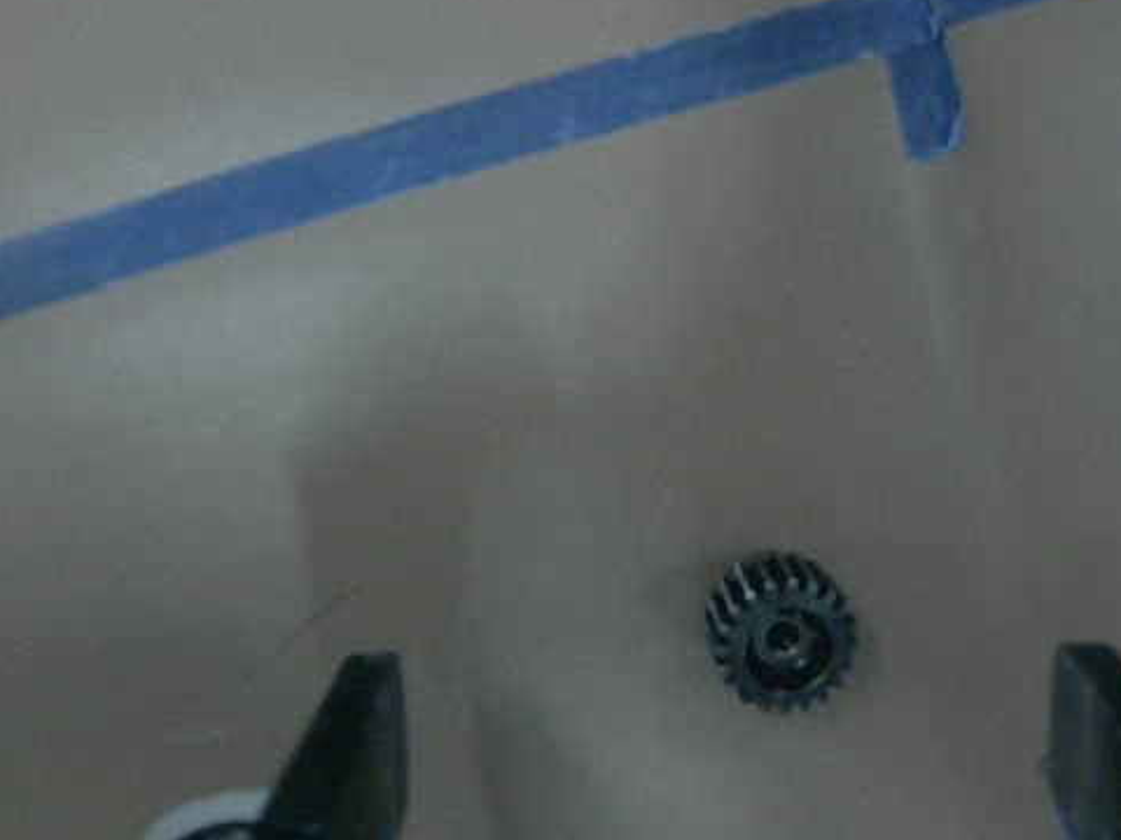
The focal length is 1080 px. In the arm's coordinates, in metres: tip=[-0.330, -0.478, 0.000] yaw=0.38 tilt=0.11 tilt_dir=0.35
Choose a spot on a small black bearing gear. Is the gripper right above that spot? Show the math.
Small black bearing gear: at (781, 633)
Spot straight below the gripper: (714, 658)
Error right in the image: about 0.011 m
Error up in the image: about 0.003 m
Image right, in the arm's axes = (cos(yaw), sin(yaw)) = (cos(0.38), sin(0.38)) = (0.929, 0.371)
Image up, in the arm's axes = (-sin(yaw), cos(yaw)) = (-0.371, 0.929)
Move = error right * image right + error up * image up = 0.011 * (0.929, 0.371) + 0.003 * (-0.371, 0.929) = (0.009, 0.007) m
New position = tip + move = (-0.330, -0.478) + (0.009, 0.007) = (-0.321, -0.471) m
Length of the move = sqrt(0.009^2 + 0.007^2) = 0.011 m
Lined up (within 0.02 m)? 0.011 < 0.02, so yes
